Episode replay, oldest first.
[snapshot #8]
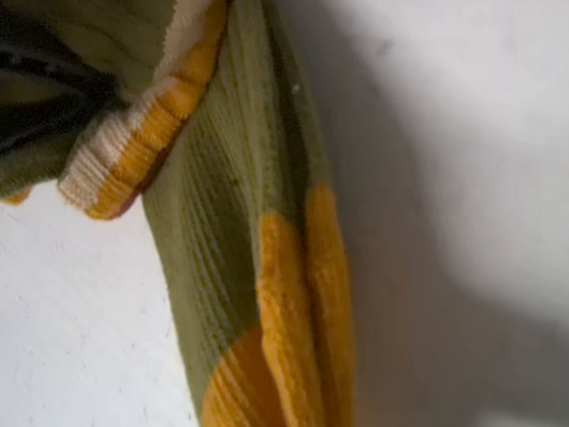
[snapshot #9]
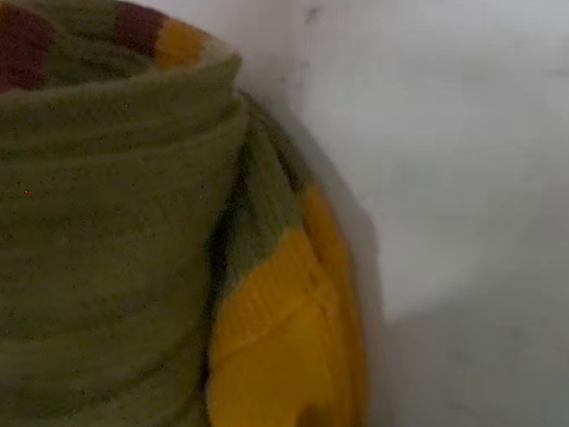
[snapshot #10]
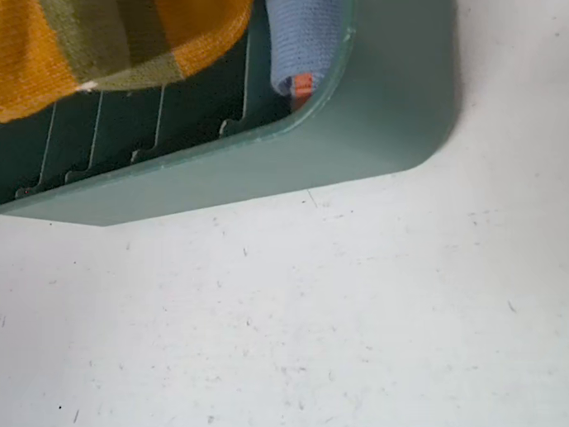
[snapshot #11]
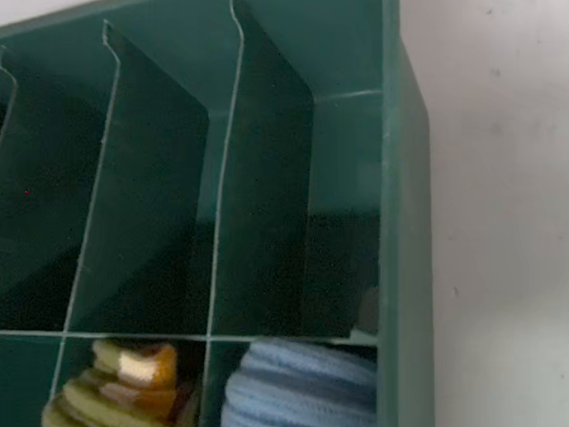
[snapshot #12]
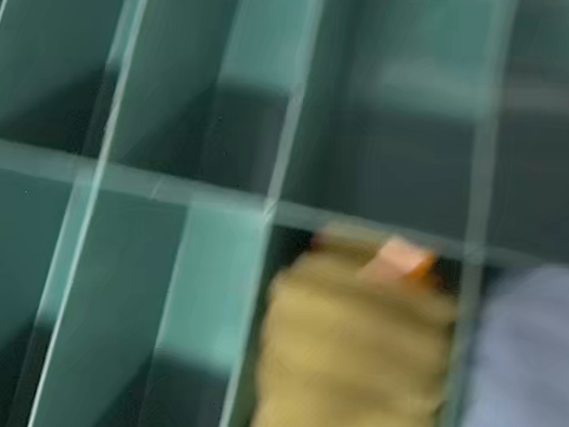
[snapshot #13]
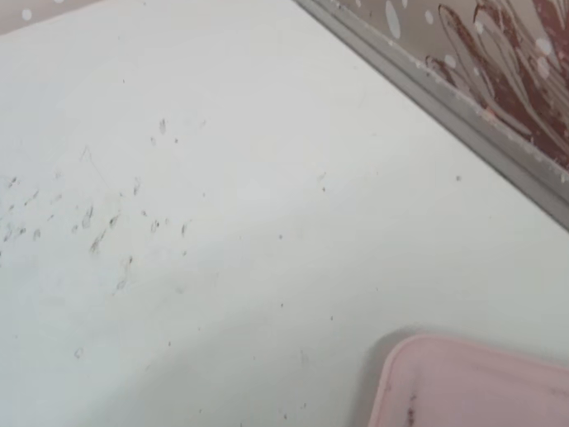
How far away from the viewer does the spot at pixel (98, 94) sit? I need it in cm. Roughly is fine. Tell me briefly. Estimated at 38 centimeters.
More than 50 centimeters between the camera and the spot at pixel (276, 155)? No
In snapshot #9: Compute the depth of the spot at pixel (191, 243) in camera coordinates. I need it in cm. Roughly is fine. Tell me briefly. Somewhere near 10 centimeters.
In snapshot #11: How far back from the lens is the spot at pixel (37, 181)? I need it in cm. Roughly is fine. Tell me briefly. Roughly 26 centimeters.
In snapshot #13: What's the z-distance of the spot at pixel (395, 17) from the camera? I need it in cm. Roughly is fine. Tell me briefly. 43 centimeters, roughly.
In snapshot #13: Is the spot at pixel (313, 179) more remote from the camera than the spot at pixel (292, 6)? No
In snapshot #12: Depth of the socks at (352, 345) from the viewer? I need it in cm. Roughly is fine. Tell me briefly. Approximately 15 centimeters.
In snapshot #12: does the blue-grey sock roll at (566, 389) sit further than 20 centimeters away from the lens No
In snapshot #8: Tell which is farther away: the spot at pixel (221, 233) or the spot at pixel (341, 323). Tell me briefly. The spot at pixel (221, 233), by depth.
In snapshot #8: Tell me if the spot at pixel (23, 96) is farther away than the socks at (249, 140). Yes
